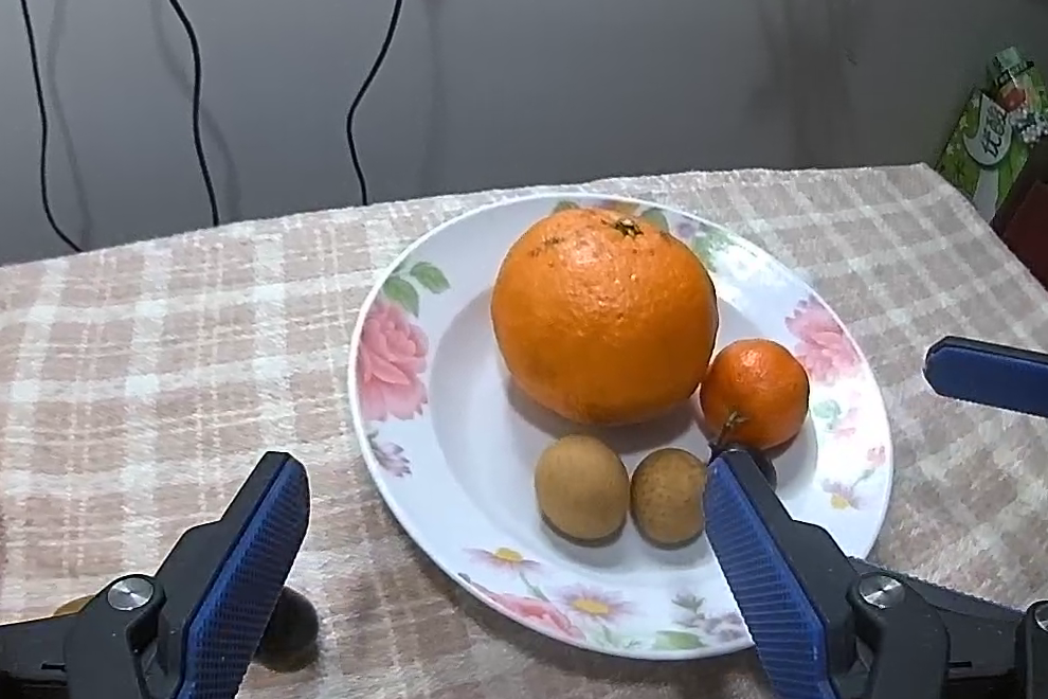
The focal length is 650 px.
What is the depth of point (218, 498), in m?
0.182
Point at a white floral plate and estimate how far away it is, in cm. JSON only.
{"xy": [451, 443], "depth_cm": 19.3}
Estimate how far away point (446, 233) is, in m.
0.237
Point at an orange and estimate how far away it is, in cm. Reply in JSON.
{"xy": [603, 308], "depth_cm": 18.2}
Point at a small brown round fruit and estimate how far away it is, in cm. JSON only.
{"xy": [580, 476], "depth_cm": 17.4}
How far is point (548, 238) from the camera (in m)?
0.200
